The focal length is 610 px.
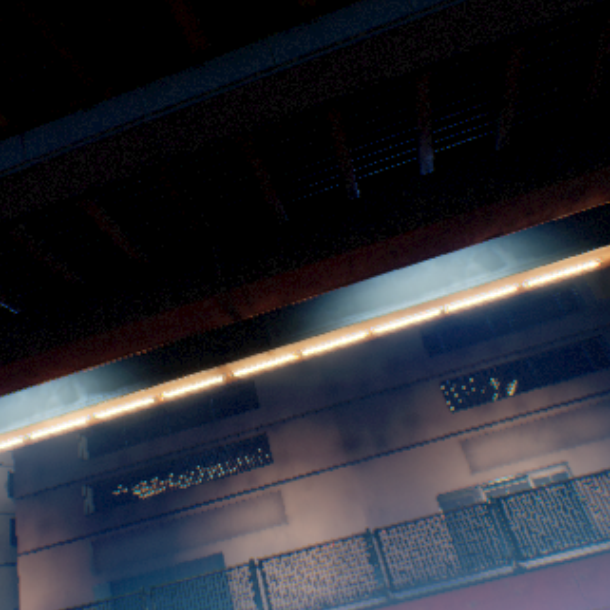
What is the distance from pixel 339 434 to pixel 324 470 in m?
2.01

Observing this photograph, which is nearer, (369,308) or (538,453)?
(369,308)

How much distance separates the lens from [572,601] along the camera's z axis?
12.1 metres

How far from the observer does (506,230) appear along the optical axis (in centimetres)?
1540

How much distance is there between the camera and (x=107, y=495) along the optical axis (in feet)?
119

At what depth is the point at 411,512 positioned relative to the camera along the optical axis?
32.4m

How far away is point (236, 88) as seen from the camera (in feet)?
38.0

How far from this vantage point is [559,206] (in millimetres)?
14880

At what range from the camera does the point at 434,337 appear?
35.6 m

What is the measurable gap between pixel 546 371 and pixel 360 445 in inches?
411

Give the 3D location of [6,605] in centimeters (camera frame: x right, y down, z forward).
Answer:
(-1830, 1792, 3731)

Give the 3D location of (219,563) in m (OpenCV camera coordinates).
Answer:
(-4.99, 13.88, 35.00)

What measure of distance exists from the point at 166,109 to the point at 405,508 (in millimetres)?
26084

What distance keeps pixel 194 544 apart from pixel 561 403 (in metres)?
20.2

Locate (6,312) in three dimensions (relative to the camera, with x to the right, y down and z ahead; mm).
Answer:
(-7722, 154, 14927)

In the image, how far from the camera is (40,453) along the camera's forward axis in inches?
1434

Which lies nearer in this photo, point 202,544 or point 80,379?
point 80,379

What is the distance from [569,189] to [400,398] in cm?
2134

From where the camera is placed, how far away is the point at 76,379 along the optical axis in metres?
20.0

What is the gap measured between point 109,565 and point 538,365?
25445 mm
